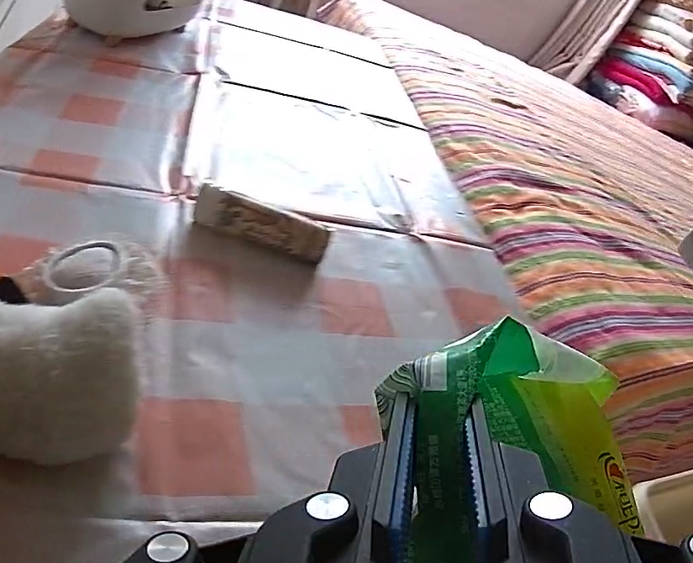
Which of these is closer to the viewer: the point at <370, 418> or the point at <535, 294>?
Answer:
the point at <370, 418>
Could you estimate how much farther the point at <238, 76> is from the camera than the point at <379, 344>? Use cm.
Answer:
approximately 25.2 centimetres
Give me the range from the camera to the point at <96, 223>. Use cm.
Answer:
approximately 32.9 centimetres
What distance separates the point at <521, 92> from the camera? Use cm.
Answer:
approximately 110.6 centimetres
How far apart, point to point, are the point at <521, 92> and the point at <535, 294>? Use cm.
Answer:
approximately 79.3 centimetres
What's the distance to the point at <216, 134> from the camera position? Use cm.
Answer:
approximately 47.0 centimetres
